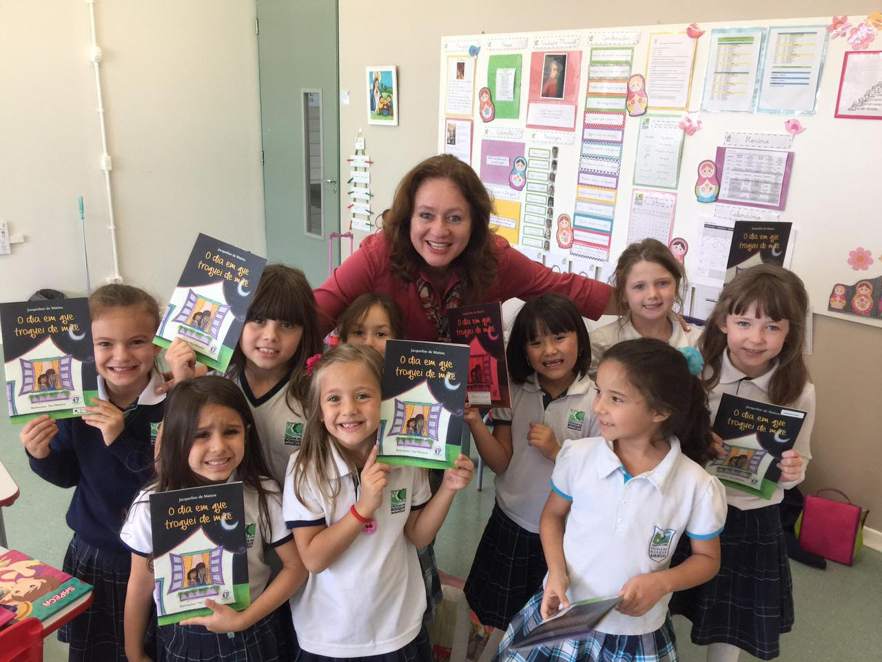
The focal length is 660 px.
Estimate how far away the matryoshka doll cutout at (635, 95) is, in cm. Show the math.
Edge pixels: (636, 73), (636, 116)
Actual span ≈ 18.4 cm
Span in the image = 116 - 73 = 43 px
Distance from the camera = focal length * actual span / span in the image = 660 * 18.4 / 43 = 282.4 cm
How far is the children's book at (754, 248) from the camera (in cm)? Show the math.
Edge pixels: (728, 252), (786, 252)
Actual span ≈ 16.1 cm
Span in the image = 786 - 728 = 58 px
Distance from the camera = focal length * actual span / span in the image = 660 * 16.1 / 58 = 183.2 cm
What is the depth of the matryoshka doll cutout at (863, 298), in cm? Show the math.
Edge pixels: (867, 279), (859, 316)
Actual span ≈ 13.4 cm
Span in the image = sqrt((867 - 859)^2 + (316 - 279)^2) = 38 px
Distance from the camera = focal length * actual span / span in the image = 660 * 13.4 / 38 = 232.7 cm
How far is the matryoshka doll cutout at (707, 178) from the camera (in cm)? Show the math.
Edge pixels: (710, 159), (704, 203)
Actual span ≈ 17.8 cm
Span in the image = sqrt((710 - 704)^2 + (203 - 159)^2) = 44 px
Distance from the camera = focal length * actual span / span in the image = 660 * 17.8 / 44 = 267.0 cm
